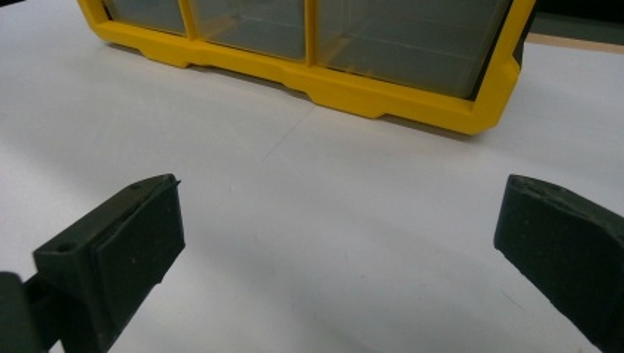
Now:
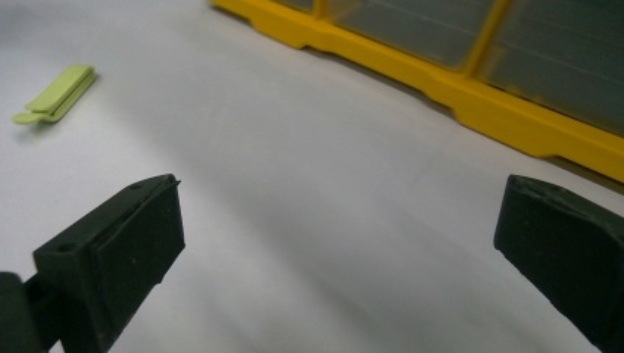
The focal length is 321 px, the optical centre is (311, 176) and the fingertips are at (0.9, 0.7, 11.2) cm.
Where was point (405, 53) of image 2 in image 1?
[263, 55]
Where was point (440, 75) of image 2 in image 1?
[288, 67]
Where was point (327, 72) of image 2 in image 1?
[207, 82]
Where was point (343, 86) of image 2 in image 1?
[220, 91]
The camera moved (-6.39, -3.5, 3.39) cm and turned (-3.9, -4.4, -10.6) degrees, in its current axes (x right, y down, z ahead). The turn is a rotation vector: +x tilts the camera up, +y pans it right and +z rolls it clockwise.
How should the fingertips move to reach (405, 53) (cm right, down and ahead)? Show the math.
In image 1: (263, 55)
Lens distortion: small
Without the rotation = (263, 55) rotated by (3.9, 4.4, 10.6) degrees = (312, 26)
Disparity in x = 312 − 405 = -93 px
Pixels from centre = 312 − 311 = 1 px
Depth = (focal length × move right − pixels from centre × move ahead) / disparity = (321 × (-6.39) − 1 × 3.39) / (-93) = (-2051.19 − 3.39) / (-93) = -2054.58 / (-93) = 22.1 cm
Right of the camera = (x − centre x) × depth / focal length = (405 − 311) × 22.1 / 321 = 6.5 cm
Down from the camera = (y − centre y) × depth / focal length = (53 − 176) × 22.1 / 321 = -8.5 cm
From the fingertips = (right, down, depth) − fingertips = (6.5, -8.5, 22.1) − (0.9, 0.7, 11.2) = (5.6, -9.2, 10.9) cm
Is that point where the fingertips would close? no
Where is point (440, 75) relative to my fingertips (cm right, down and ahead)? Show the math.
In image 1: (288, 67)
Lens distortion: small
Without the rotation = (288, 67) rotated by (3.9, 4.4, 10.6) degrees = (335, 42)
Disparity in x = 335 − 440 = -105 px
Pixels from centre = 335 − 311 = 24 px
Depth = (focal length × move right − pixels from centre × move ahead) / disparity = (321 × (-6.39) − 24 × 3.39) / (-105) = (-2051.19 − 81.36) / (-105) = -2132.55 / (-105) = 20.3 cm
Right of the camera = (x − centre x) × depth / focal length = (440 − 311) × 20.3 / 321 = 8.2 cm
Down from the camera = (y − centre y) × depth / focal length = (75 − 176) × 20.3 / 321 = -6.4 cm
From the fingertips = (right, down, depth) − fingertips = (8.2, -6.4, 20.3) − (0.9, 0.7, 11.2) = (7.3, -7.1, 9.1) cm
Is that point where the fingertips would close? no
